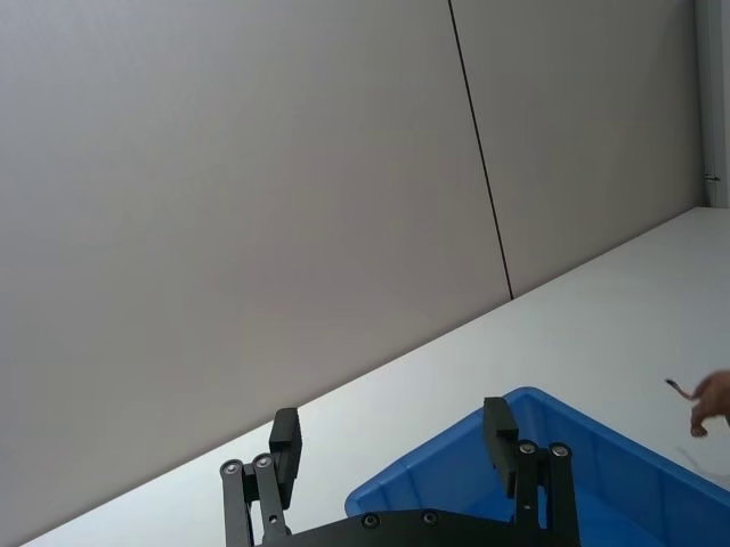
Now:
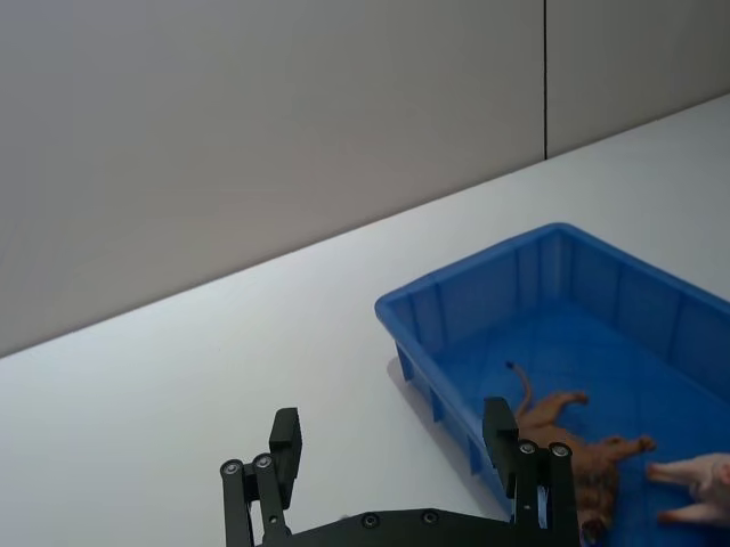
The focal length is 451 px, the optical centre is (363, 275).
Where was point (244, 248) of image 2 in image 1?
[218, 424]
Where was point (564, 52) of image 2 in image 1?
[510, 204]
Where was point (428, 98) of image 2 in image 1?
[390, 258]
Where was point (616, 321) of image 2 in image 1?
[603, 494]
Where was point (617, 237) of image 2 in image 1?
[589, 390]
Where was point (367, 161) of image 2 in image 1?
[338, 322]
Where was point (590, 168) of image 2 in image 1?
[552, 311]
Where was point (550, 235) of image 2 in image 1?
[519, 402]
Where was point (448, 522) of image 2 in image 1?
on the gripper
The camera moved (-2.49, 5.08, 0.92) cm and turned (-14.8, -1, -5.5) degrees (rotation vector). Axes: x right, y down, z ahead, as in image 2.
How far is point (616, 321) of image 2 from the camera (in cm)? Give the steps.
Same point in image 1: (603, 494)
Lens distortion: small
Without the rotation = (603, 494) rotated by (14.8, 1, 5.5) degrees = (576, 385)
Parallax in y = 385 - 321 = 64 px
Pixels from centre = 385 - 275 = 110 px
Depth = (focal length * move down - pixels from centre * move ahead) / parallax = (451 * 5.08 - 110 * 0.92) / 64 = (2291.08 - 101.2) / 64 = 2189.88 / 64 = 34.2 cm
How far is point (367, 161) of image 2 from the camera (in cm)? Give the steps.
Same point in image 1: (338, 322)
Lens distortion: small
Without the rotation = (338, 322) rotated by (14.8, 1, 5.5) degrees = (347, 203)
Parallax in y = 203 - 161 = 42 px
Pixels from centre = 203 - 275 = -72 px
Depth = (focal length * move down - pixels from centre * move ahead) / parallax = (451 * 5.08 - (-72) * 0.92) / 42 = (2291.08 - (-66.24)) / 42 = 2357.32 / 42 = 56.1 cm
